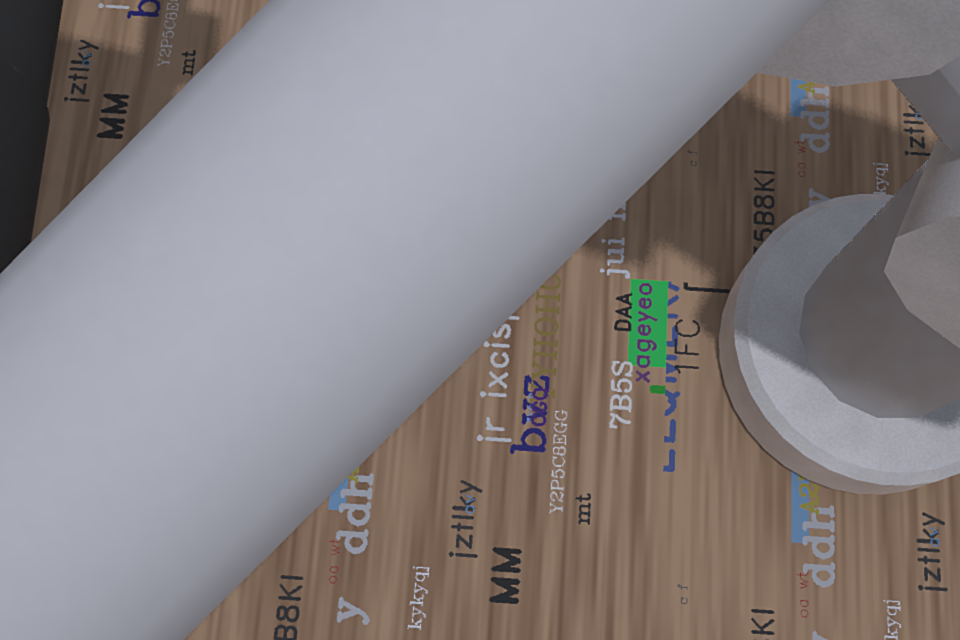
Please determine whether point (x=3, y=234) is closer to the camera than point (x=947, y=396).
yes
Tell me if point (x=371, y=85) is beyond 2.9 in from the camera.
yes
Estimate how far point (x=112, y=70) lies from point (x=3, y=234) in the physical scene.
10.7 in
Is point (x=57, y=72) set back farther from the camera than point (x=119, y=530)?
yes
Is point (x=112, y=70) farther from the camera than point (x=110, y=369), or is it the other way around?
point (x=112, y=70)
